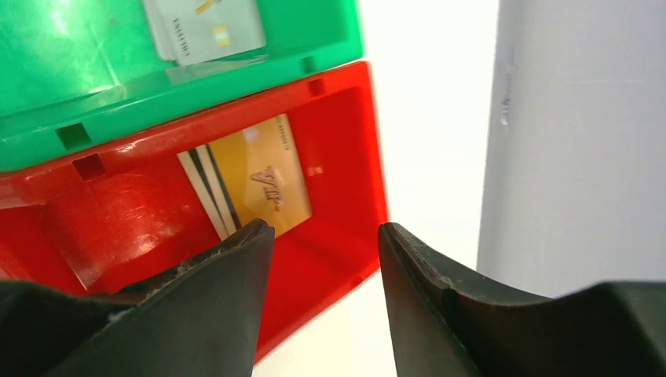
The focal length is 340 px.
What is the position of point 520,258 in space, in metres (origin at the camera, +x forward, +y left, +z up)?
(0.449, -0.254, -0.095)

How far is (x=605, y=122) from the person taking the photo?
13.51 inches

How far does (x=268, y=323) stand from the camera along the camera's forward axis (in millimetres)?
174

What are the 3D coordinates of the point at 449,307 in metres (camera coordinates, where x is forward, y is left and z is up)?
(0.066, -0.023, -0.023)

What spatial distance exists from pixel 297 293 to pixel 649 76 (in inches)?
14.56

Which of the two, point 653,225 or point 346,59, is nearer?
point 346,59

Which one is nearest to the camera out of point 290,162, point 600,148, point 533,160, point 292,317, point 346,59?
point 346,59

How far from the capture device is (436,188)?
0.364 metres

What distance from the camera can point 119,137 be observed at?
105 millimetres

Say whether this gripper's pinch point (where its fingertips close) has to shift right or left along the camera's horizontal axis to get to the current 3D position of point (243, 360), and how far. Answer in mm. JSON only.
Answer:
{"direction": "left", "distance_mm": 25}

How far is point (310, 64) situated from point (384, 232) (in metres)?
0.077

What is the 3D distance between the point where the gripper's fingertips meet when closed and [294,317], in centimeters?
5.7

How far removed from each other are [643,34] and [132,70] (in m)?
0.415

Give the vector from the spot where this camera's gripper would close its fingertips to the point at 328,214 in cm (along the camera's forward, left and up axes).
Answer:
(8.0, -0.1, 0.0)

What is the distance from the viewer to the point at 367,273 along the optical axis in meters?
0.197

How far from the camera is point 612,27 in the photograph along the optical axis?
0.320m

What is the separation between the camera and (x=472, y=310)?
5.6 cm

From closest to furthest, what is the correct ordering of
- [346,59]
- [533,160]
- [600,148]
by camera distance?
1. [346,59]
2. [600,148]
3. [533,160]

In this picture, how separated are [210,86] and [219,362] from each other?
87mm

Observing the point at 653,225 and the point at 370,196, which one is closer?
the point at 370,196

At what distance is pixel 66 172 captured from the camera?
0.320ft

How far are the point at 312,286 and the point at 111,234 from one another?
0.112 m

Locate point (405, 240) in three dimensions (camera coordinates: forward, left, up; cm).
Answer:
(11.2, -2.5, -1.8)

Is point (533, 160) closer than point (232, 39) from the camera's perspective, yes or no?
No

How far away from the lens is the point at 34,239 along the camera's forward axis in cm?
14.8

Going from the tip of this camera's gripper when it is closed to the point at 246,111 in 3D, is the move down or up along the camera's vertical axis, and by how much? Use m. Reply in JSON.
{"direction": "up", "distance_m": 0.047}

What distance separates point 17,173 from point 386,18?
0.836 feet
